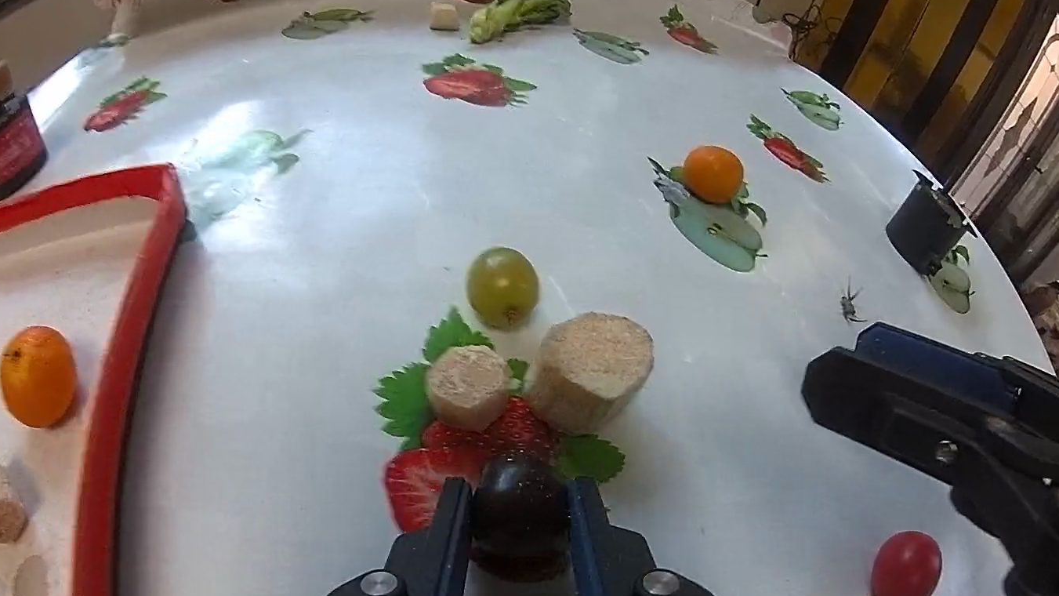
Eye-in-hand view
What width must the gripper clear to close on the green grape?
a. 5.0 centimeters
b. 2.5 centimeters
b.
